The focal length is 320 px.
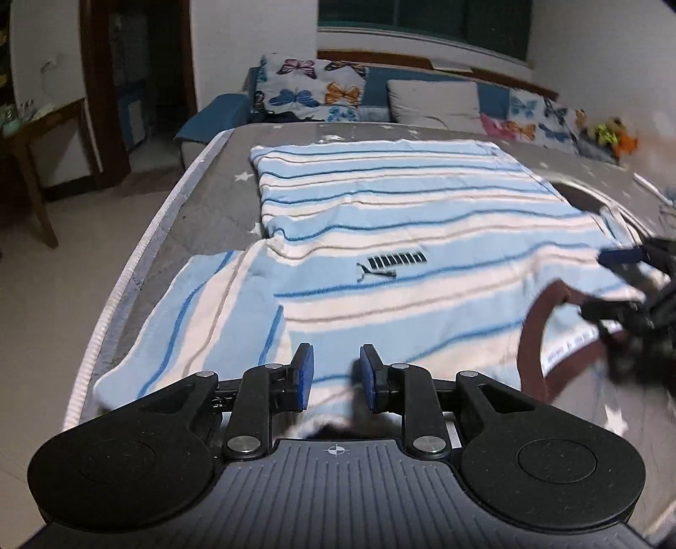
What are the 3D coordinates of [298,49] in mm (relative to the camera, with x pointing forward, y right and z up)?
(1565, -236, 1416)

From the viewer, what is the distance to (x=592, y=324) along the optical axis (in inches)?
7.36

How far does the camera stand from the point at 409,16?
6.286 feet

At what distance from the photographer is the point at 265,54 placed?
55.74 inches

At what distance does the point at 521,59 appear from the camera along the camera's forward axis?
6.923ft

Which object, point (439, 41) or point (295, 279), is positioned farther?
point (439, 41)

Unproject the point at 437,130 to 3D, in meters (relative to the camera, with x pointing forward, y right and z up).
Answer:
(0.568, 0.205, 0.300)

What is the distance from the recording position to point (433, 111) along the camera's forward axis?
159.7 centimetres

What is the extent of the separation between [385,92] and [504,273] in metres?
1.80

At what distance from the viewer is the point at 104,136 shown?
1.66 m

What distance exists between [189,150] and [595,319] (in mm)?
1333

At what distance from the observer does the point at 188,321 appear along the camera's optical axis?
17.5 centimetres

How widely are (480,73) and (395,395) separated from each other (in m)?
2.49

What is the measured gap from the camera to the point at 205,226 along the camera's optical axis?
277mm

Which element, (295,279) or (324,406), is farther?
(295,279)

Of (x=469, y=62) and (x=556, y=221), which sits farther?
(x=469, y=62)

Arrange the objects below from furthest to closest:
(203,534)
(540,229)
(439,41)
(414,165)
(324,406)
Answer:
(439,41), (414,165), (540,229), (324,406), (203,534)

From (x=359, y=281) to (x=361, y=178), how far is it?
0.17 meters

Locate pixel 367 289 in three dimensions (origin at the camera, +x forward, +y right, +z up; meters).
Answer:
(0.213, 0.021, -0.007)

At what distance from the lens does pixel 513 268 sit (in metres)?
0.23

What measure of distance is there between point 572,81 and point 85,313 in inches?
140.53

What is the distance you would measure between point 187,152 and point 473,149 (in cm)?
109.1

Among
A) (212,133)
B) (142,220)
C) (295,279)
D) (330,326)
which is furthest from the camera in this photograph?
(142,220)
